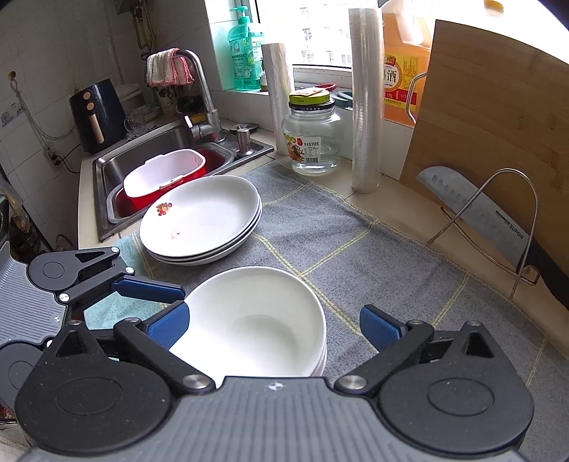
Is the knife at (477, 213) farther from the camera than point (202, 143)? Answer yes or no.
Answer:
no
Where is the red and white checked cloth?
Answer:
Hanging over the faucet.
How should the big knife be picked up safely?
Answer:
By its handle, keeping clear of the blade.
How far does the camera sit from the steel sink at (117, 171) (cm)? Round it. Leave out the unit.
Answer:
87
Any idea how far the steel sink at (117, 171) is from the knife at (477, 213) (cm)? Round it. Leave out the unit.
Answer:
109
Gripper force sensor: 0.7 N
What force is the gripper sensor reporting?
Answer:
0.7 N
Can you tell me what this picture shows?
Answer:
A black gripper reaches toward a white container on a kitchen counter, with white plates, a glass jar, a knife and a sink with bottles behind it.
